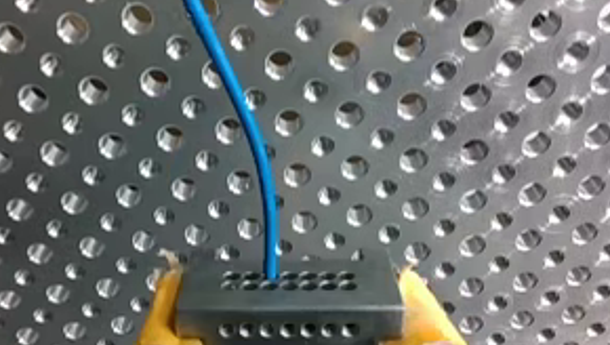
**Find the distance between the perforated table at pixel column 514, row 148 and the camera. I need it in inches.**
Somewhere near 8.6 inches.

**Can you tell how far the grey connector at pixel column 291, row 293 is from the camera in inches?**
About 4.7 inches.

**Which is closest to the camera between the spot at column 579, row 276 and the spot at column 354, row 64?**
Going with the spot at column 354, row 64.

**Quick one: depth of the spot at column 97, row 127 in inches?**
8.2 inches, roughly.

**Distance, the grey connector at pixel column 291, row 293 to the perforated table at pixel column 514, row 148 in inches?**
approx 5.1 inches

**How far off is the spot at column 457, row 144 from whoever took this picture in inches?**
Approximately 8.5 inches.

